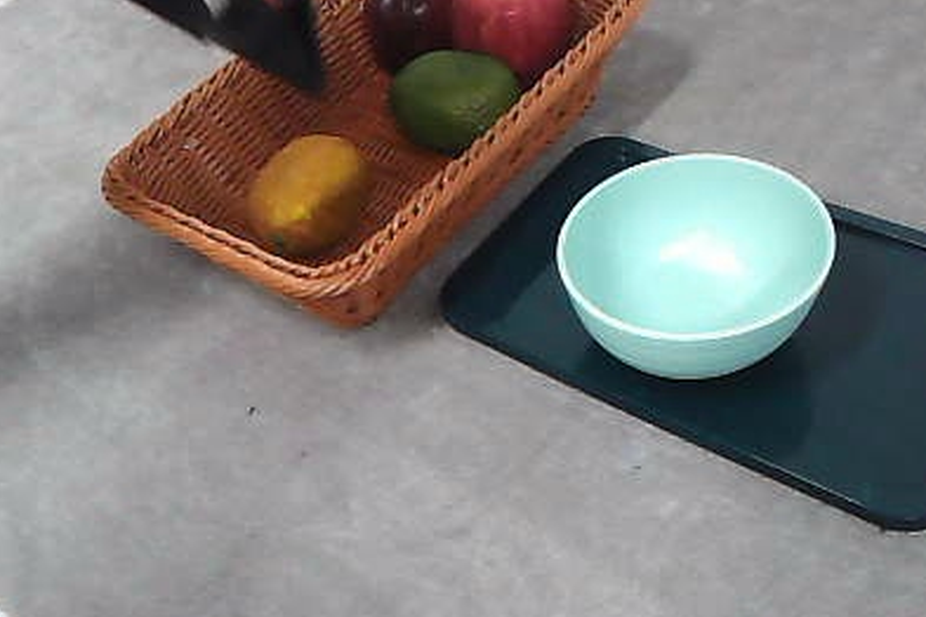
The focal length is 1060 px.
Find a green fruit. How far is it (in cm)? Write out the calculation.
Position in the image: (455, 100)
Opposite edges: (403, 133), (494, 58)
Apparent size = √((494 − 403)² + (133 − 58)²) = 118 px
Real size ≈ 6.4 cm
Distance from the camera = focal length × real size ÷ apparent size = 1060 × 6.4 ÷ 118 = 57.5 cm
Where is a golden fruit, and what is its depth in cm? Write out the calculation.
Position in the image: (312, 194)
Opposite edges: (271, 157), (349, 235)
Apparent size = √((349 − 271)² + (235 − 157)²) = 110 px
Real size ≈ 6.0 cm
Distance from the camera = focal length × real size ÷ apparent size = 1060 × 6.0 ÷ 110 = 57.8 cm
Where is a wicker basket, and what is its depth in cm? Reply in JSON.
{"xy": [208, 133], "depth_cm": 61.5}
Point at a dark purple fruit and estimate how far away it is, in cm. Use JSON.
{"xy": [411, 5], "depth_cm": 62.0}
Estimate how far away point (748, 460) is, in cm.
46.5
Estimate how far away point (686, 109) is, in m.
0.622
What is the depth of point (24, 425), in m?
0.565
